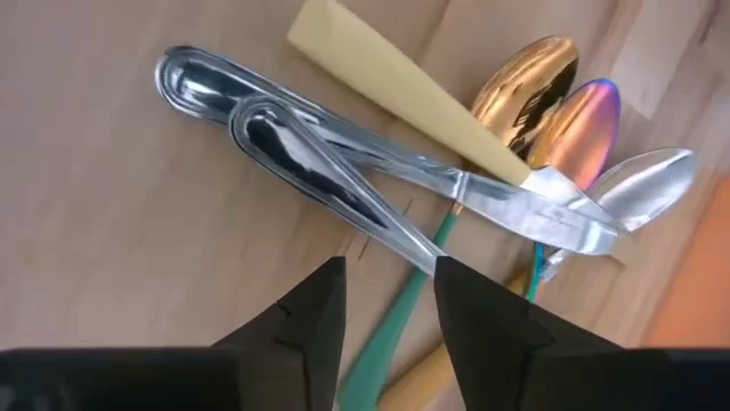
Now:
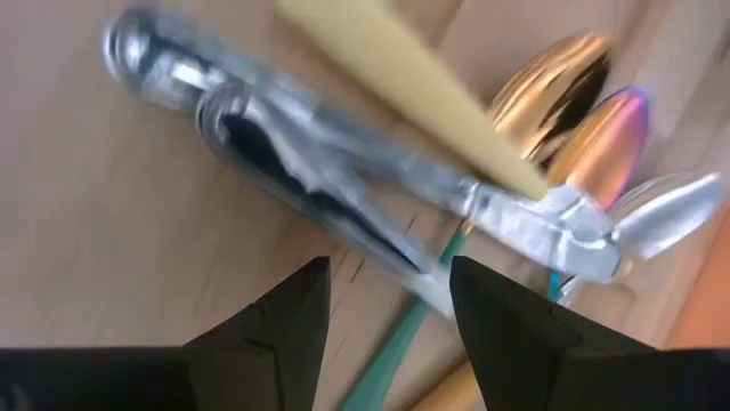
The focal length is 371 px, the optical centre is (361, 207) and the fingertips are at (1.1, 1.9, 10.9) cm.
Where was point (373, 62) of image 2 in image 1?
[368, 74]
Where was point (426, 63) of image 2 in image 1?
[413, 71]
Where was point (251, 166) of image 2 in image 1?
[272, 164]
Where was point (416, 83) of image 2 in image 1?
[406, 89]
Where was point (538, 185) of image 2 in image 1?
[519, 171]
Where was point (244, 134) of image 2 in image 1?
[268, 138]
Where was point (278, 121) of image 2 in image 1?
[294, 126]
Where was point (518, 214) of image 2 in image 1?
[501, 196]
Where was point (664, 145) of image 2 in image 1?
[647, 125]
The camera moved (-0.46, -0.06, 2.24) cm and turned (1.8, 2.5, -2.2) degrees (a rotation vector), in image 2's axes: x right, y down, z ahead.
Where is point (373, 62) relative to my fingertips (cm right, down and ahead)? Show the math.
Match in image 1: (368, 74)
Lens distortion: small
With the camera's turn undone = (368, 74) rotated by (-1.8, -2.5, 2.2) degrees = (357, 87)
Parallax in y = 87 - 62 = 25 px
Pixels from centre = 87 - 207 = -120 px
Depth = (focal length * move down - pixels from centre * move ahead) / parallax = (371 * (-0.06) - (-120) * 2.24) / 25 = (-22.26 - (-268.8)) / 25 = 246.54 / 25 = 9.9 cm
Right of the camera = (x - centre x) * depth / focal length = (373 - 361) * 9.9 / 371 = 0.3 cm
Down from the camera = (y - centre y) * depth / focal length = (62 - 207) * 9.9 / 371 = -3.9 cm
Offset = (right, down, depth) - fingertips = (0.3, -3.9, 9.9) - (1.1, 1.9, 10.9) = (-0.8, -5.8, -1.0) cm
Between the fingers? no
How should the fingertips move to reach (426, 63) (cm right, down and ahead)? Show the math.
Match in image 1: (413, 71)
Lens distortion: small
With the camera's turn undone = (413, 71) rotated by (-1.8, -2.5, 2.2) degrees = (401, 87)
Parallax in x = 401 - 426 = -25 px
Pixels from centre = 401 - 361 = 40 px
Depth = (focal length * move right - pixels from centre * move ahead) / parallax = (371 * (-0.46) - 40 * 2.24) / (-25) = (-170.66 - 89.6) / (-25) = -260.26 / (-25) = 10.4 cm
Right of the camera = (x - centre x) * depth / focal length = (426 - 361) * 10.4 / 371 = 1.8 cm
Down from the camera = (y - centre y) * depth / focal length = (63 - 207) * 10.4 / 371 = -4.0 cm
Offset = (right, down, depth) - fingertips = (1.8, -4.0, 10.4) - (1.1, 1.9, 10.9) = (0.7, -5.9, -0.5) cm
Between the fingers? no
